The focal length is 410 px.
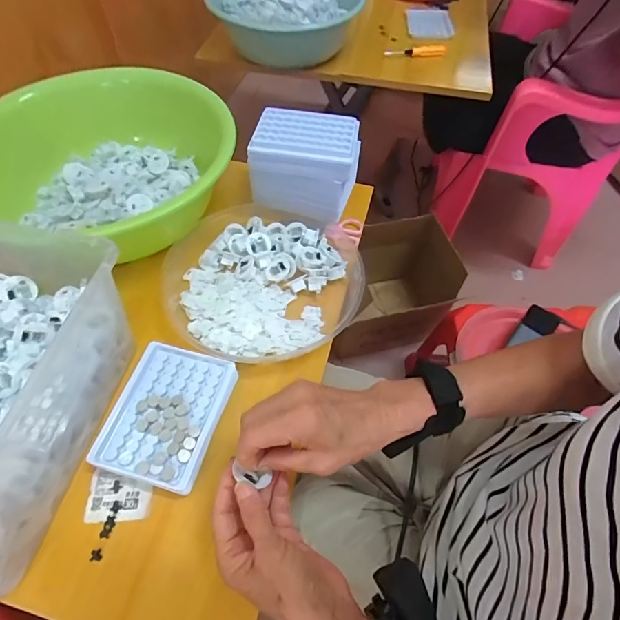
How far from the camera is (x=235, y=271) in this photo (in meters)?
0.519

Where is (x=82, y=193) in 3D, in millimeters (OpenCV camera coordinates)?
(-309, -157, 559)

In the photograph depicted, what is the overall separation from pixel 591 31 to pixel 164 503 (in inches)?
42.19

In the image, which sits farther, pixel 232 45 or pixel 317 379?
pixel 232 45

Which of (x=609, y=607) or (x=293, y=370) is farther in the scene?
(x=293, y=370)

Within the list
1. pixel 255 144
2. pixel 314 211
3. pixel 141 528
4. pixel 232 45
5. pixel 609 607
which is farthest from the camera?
pixel 232 45

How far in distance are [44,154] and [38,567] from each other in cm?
53.2

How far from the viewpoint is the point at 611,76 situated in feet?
2.898

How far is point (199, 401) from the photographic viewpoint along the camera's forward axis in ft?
1.331

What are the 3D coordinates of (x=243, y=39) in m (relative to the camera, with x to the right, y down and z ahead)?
(-0.120, -0.484, 0.748)

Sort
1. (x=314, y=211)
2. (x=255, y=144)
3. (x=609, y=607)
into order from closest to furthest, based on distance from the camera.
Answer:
(x=609, y=607), (x=255, y=144), (x=314, y=211)

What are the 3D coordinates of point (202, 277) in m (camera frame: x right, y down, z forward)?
(-0.135, -0.040, 0.514)

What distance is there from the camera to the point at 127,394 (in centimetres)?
41.1

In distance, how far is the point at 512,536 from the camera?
0.287 meters

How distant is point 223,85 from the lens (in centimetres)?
148.3

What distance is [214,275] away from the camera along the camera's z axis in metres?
0.520

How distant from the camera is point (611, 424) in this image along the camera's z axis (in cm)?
24.4

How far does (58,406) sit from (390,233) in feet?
2.621

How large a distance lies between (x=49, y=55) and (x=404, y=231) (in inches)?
32.09

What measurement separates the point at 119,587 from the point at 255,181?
45.9cm

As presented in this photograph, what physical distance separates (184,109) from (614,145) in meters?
0.907

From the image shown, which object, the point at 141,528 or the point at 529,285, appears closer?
the point at 141,528

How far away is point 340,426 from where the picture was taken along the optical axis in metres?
0.300
